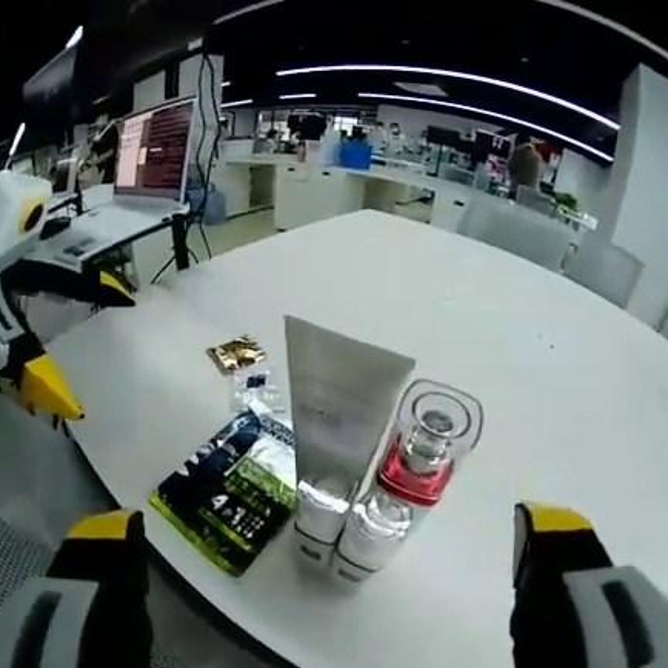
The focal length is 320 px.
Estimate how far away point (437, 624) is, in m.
0.181
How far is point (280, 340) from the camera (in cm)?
44.1
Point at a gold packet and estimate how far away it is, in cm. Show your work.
Pixel: (239, 353)
Endpoints: (214, 363), (259, 345)
Apparent size = sqrt((259 - 214)^2 + (363 - 345)^2) = 48 px
Actual size ≈ 6.4 cm
Depth = focal length * actual size / apparent size = 320 * 6.4 / 48 = 42.7 cm
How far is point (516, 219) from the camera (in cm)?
98.9
